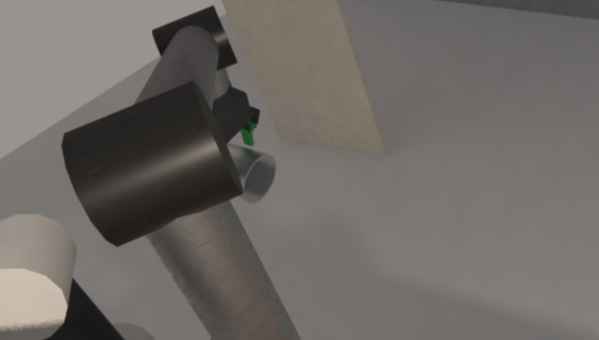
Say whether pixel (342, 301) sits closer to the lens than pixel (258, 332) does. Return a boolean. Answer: False
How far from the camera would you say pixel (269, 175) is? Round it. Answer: 108 centimeters
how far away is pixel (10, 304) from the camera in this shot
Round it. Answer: 64 centimeters
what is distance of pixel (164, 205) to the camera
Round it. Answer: 41 centimeters
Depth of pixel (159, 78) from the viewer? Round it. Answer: 56 centimeters
